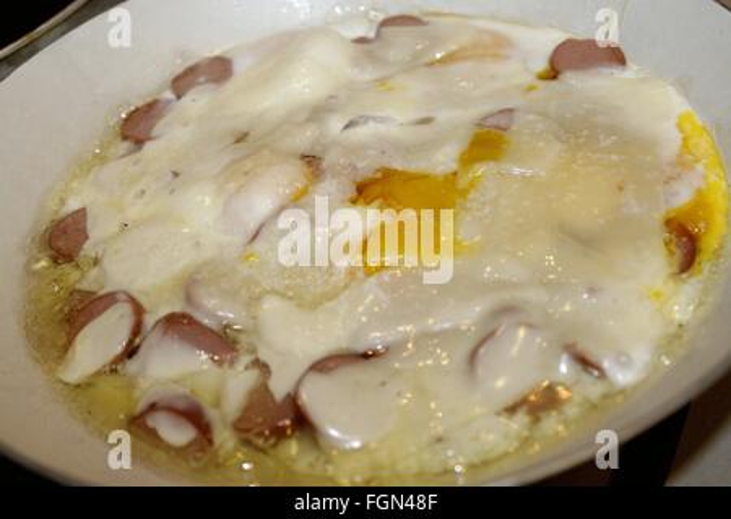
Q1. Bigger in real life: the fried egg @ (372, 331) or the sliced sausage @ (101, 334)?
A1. fried egg

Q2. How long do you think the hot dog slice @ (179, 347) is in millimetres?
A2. 26

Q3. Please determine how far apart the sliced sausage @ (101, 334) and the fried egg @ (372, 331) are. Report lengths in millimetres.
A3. 73

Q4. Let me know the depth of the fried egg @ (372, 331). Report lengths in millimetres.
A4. 363

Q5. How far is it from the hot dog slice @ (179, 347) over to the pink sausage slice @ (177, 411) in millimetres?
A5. 20

